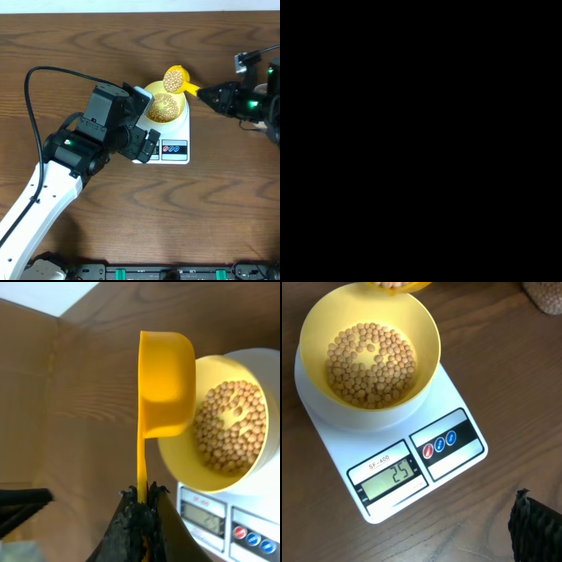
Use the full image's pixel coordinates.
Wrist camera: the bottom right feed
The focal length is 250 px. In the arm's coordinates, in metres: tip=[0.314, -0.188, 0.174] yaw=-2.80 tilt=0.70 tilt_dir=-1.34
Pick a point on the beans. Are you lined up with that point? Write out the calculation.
Beans: pixel (371, 379)
Where the gripper would land if it went straight down: (377, 494)
Offset right in the picture ≈ -0.011 m
Offset up in the picture ≈ 0.108 m
Picture right, in the arm's axes = (cos(yaw), sin(yaw)) = (cos(-2.80), sin(-2.80)) = (-0.942, -0.335)
Picture up, in the arm's axes = (-sin(yaw), cos(yaw)) = (0.335, -0.942)
Move = offset right × picture right + offset up × picture up = -0.011 × (-0.942, -0.335) + 0.108 × (0.335, -0.942) = (0.047, -0.098) m
Target = tip + move = (0.314, -0.188) + (0.047, -0.098) = (0.361, -0.286) m
Length of the move = √(0.047² + (-0.098)²) = 0.109 m
Lined up (within 0.02 m)? 0.109 ≥ 0.02, so no
